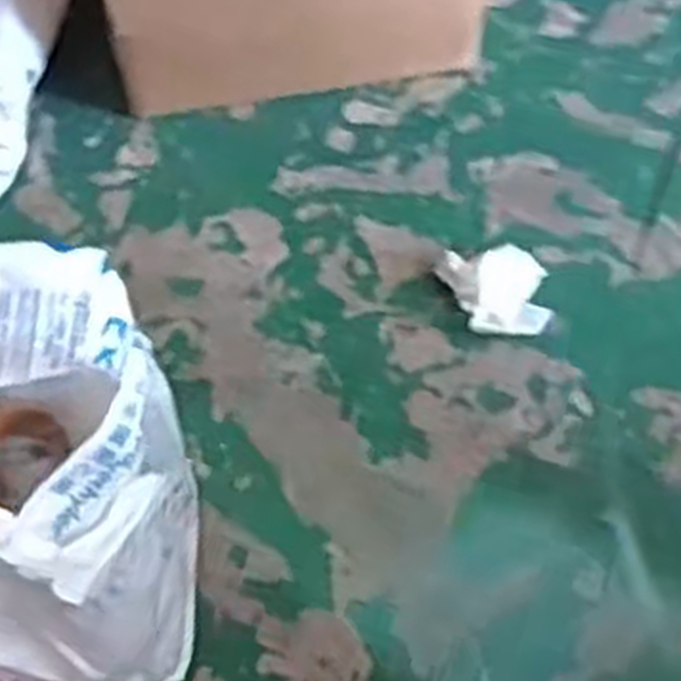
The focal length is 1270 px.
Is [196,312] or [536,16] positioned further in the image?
[536,16]

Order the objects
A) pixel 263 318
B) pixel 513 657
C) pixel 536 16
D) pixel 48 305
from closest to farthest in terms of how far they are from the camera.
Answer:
pixel 48 305 < pixel 513 657 < pixel 263 318 < pixel 536 16

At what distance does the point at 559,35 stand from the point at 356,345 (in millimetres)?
509

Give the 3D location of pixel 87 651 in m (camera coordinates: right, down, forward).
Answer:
(-0.201, 0.247, 1.002)

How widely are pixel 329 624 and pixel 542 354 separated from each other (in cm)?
38.7

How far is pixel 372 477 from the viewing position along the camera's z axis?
1.397m

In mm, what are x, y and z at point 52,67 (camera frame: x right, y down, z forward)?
(-363, -344, 1565)

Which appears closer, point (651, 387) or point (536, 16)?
point (651, 387)

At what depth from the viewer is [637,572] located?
135.2 cm

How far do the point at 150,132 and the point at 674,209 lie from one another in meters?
0.641

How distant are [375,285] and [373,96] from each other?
273 mm

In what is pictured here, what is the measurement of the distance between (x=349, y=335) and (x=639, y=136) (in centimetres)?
43.4

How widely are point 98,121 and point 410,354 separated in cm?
50.8

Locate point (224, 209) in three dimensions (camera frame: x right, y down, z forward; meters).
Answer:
(-0.142, -0.161, 1.543)

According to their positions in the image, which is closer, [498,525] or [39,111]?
[498,525]

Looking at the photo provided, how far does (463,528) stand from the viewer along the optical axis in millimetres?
1377

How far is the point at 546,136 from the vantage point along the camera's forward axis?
1581 mm

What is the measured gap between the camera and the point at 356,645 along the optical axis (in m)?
1.323

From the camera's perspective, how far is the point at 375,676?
1312 millimetres

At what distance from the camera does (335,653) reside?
132.1cm

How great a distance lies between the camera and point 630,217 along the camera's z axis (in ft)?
4.893

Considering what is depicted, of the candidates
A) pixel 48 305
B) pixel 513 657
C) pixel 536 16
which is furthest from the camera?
pixel 536 16

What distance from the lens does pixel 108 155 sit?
5.172ft
